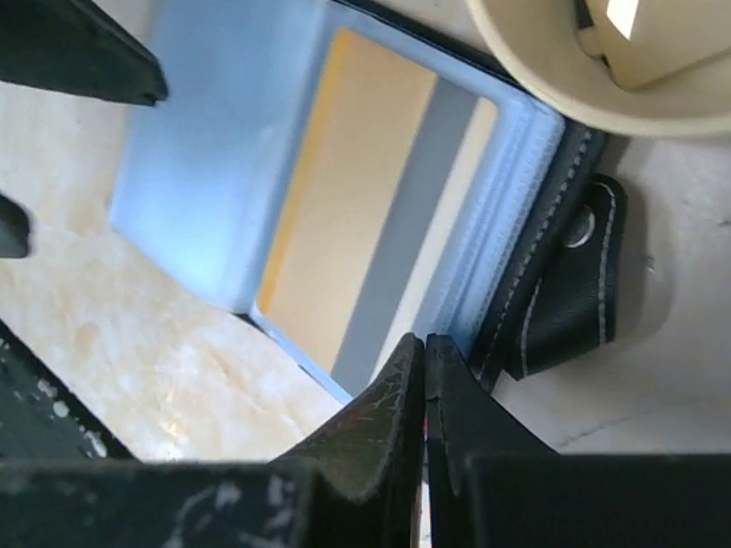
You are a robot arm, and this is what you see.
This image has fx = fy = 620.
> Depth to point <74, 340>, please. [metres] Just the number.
0.293
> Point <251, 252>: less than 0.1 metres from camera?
No.
